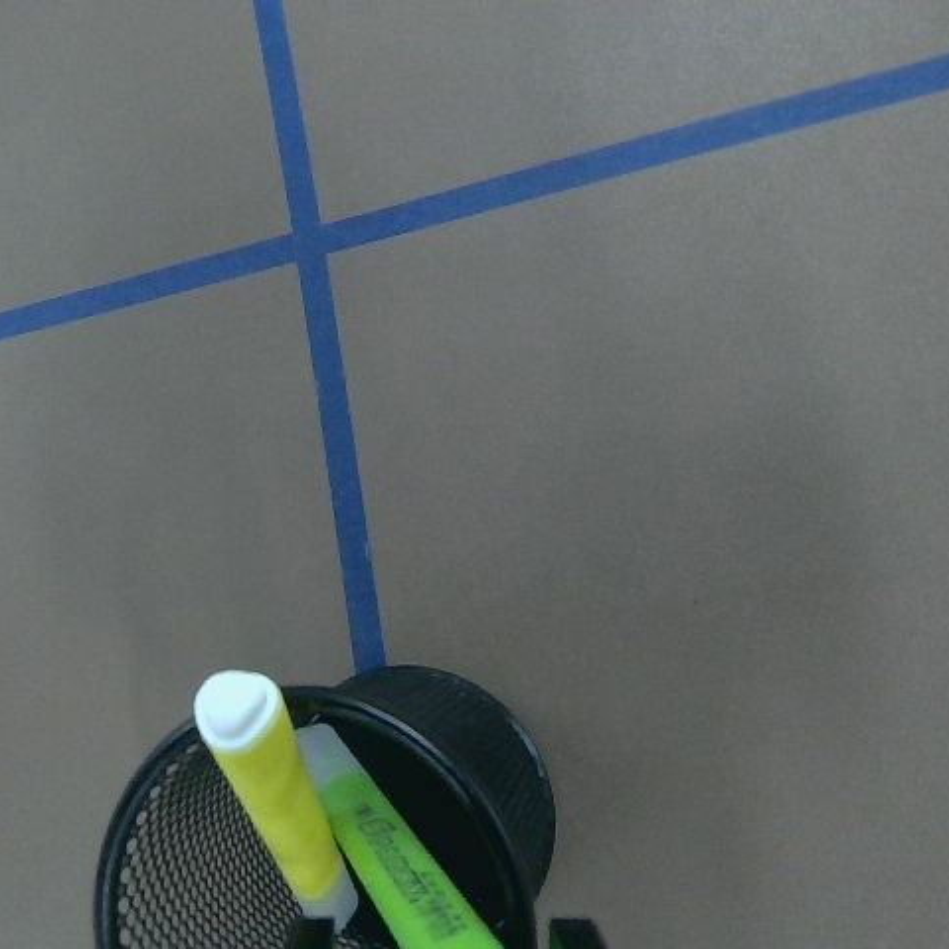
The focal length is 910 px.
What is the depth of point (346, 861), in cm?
20.0
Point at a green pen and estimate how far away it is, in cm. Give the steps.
Location: (422, 904)
Endpoints: (355, 873), (409, 831)
Size in the image = √((409 - 355)² + (873 - 831)²) = 68 px
Actual size ≈ 1.3 cm
Distance from the camera = focal length × actual size / size in the image = 910 × 1.3 / 68 = 17.4 cm
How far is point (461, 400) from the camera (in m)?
0.277
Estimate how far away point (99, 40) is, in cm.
32.9
